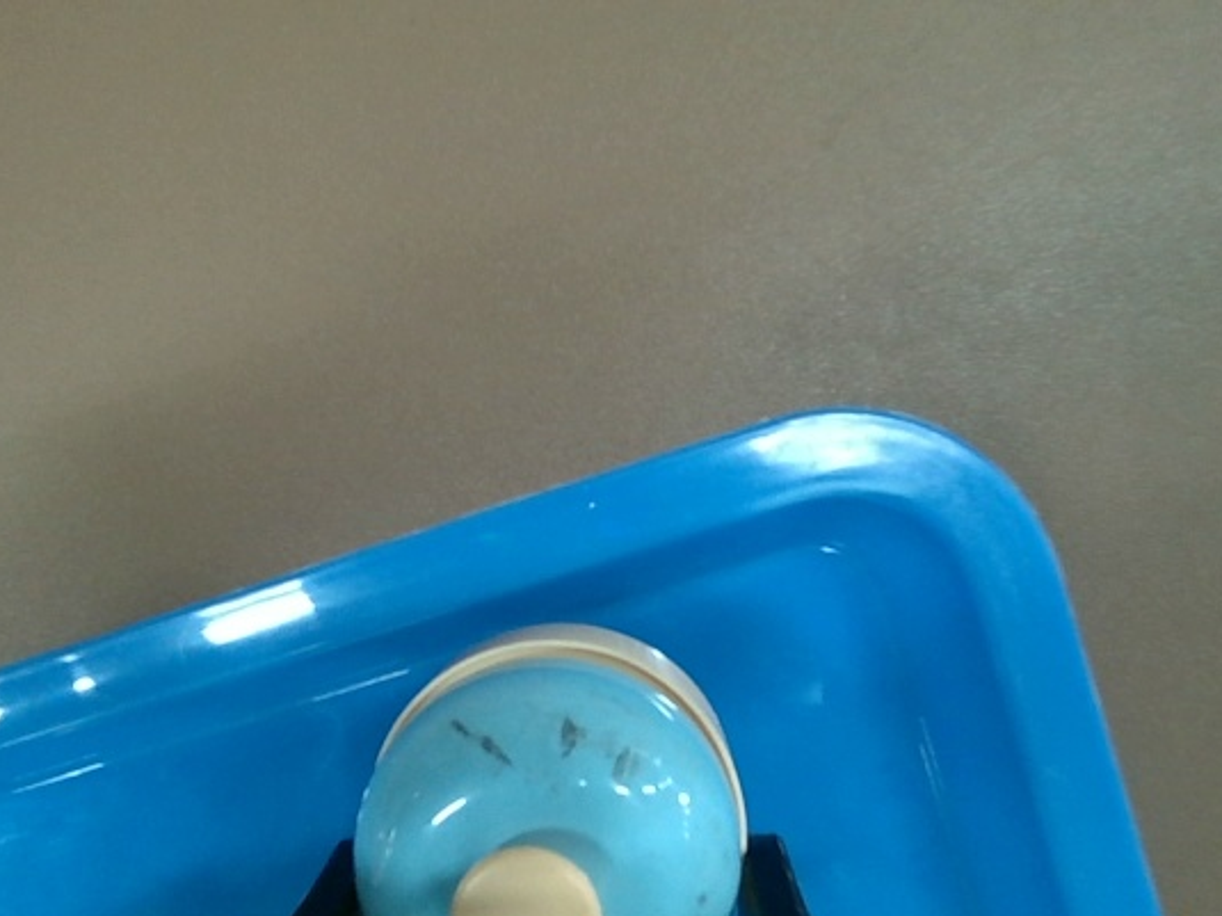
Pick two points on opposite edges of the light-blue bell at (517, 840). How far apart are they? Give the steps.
Physical size ≈ 5.5 cm
Opposite edges: (355, 840), (745, 840)
Size in the image = 745 - 355 = 390 px
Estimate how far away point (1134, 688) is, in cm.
17.7
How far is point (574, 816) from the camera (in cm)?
11.5
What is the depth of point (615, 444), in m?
0.180
